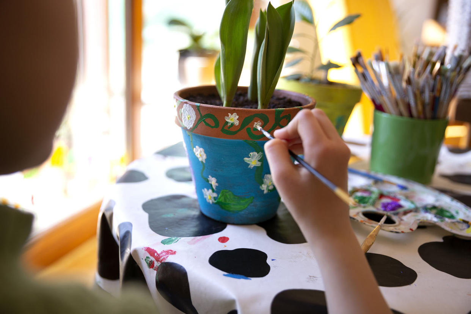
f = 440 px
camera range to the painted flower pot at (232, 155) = 472 mm
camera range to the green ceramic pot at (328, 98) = 682 mm
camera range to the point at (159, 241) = 461 mm
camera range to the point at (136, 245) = 455 mm
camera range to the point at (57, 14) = 331 mm
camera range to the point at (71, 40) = 341 mm
